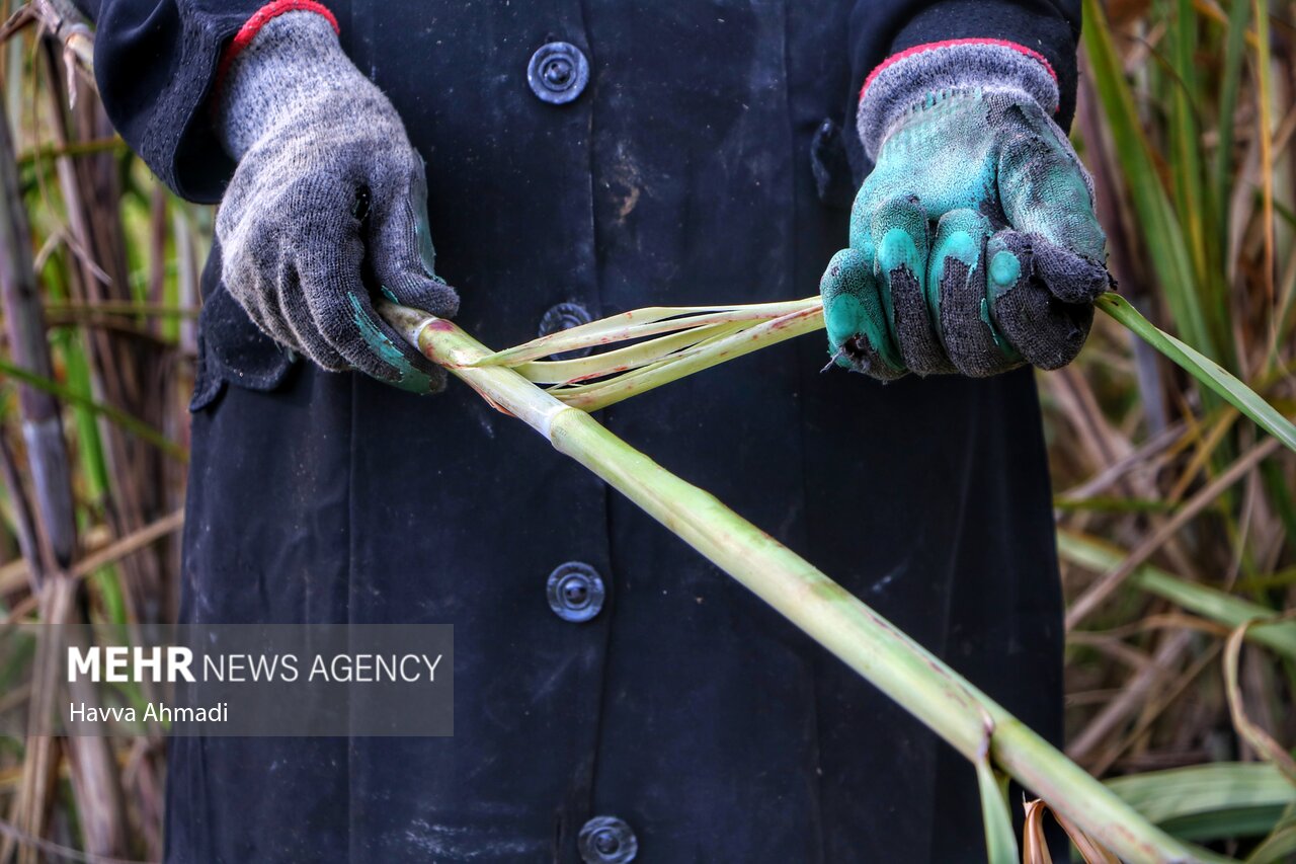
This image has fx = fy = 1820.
Query: Hey, how wide's the green rubber coated glove @ <968, 243>?
A. 6 cm
B. 10 cm
Result: B. 10 cm
Query: width of the gray knit glove @ <323, 204>?
A. 3 cm
B. 9 cm
C. 2 cm
D. 5 cm
Result: B. 9 cm
